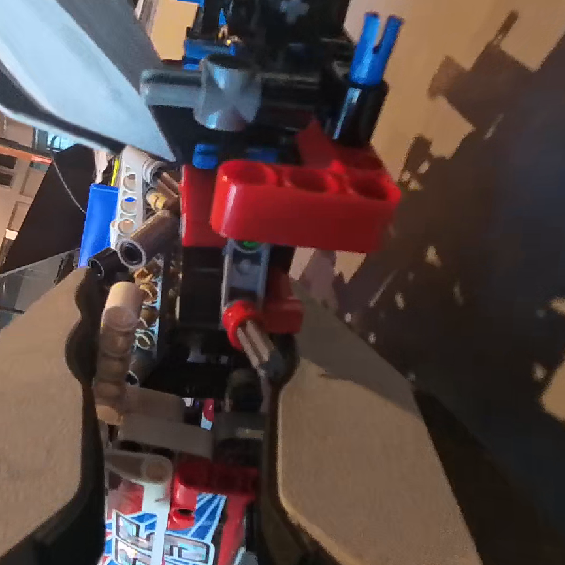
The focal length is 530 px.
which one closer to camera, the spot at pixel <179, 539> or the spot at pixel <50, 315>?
The spot at pixel <50, 315>.
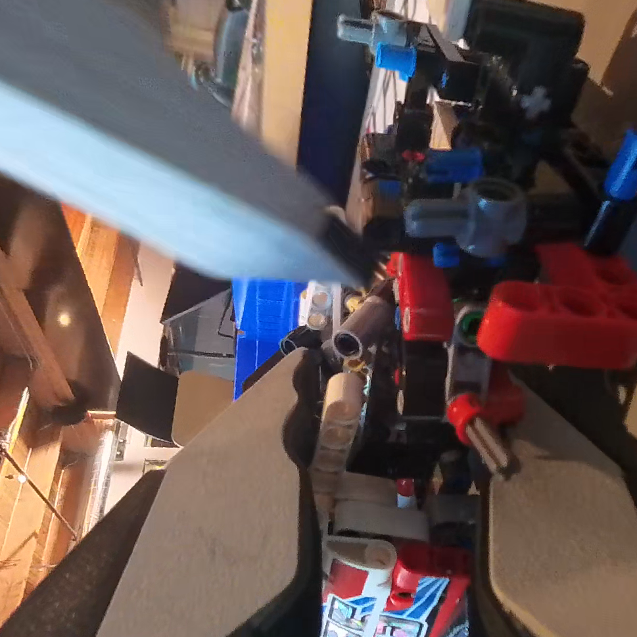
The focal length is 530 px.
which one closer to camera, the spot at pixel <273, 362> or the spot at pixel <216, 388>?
The spot at pixel <273, 362>.
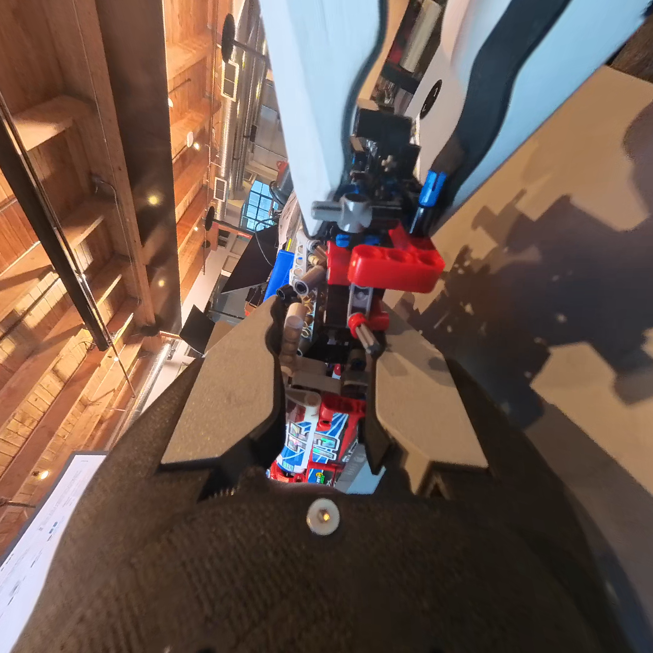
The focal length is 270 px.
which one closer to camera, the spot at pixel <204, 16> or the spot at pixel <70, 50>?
The spot at pixel <70, 50>.
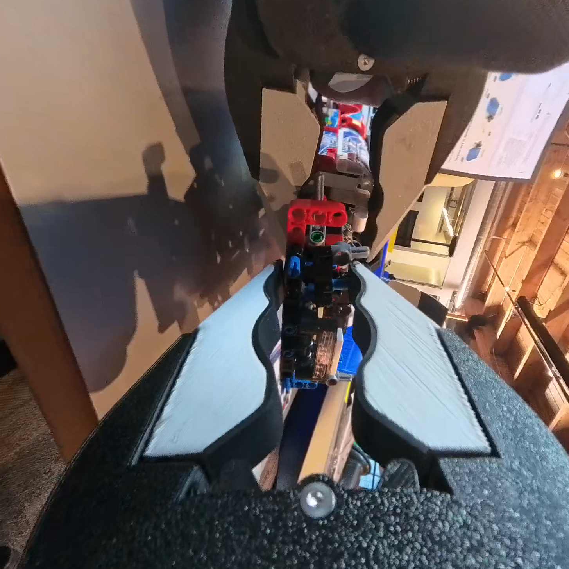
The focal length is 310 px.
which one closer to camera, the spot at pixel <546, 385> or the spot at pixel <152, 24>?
The spot at pixel <152, 24>.
